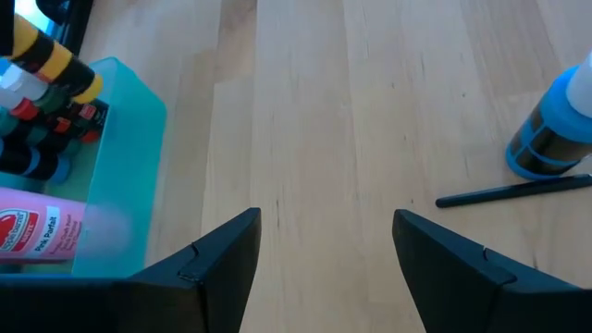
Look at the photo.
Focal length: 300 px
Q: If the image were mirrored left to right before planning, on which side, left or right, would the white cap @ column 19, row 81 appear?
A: Right.
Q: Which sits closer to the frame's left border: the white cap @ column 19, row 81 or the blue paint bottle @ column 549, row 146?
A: The white cap.
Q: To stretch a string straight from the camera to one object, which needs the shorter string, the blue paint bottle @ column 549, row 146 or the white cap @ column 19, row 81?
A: The blue paint bottle.
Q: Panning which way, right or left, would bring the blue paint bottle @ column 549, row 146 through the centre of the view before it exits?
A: Right.
